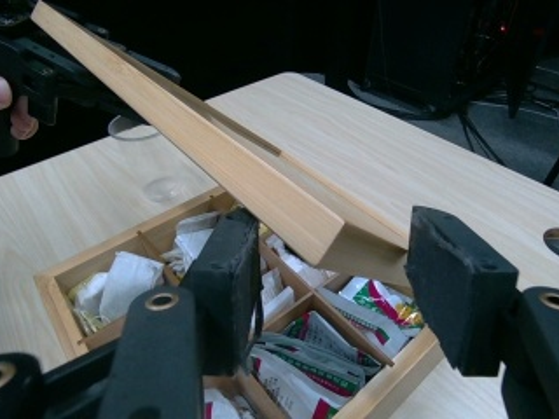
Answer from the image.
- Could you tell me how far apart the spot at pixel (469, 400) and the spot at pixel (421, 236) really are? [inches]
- 10.3 inches
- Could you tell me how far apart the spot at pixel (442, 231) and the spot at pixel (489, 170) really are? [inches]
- 18.8 inches
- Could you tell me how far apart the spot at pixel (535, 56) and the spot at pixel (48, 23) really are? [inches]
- 71.3 inches
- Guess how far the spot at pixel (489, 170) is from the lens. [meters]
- 0.488 meters
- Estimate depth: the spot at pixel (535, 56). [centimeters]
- 148.8 centimeters
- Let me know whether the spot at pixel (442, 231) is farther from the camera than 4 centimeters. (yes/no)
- yes
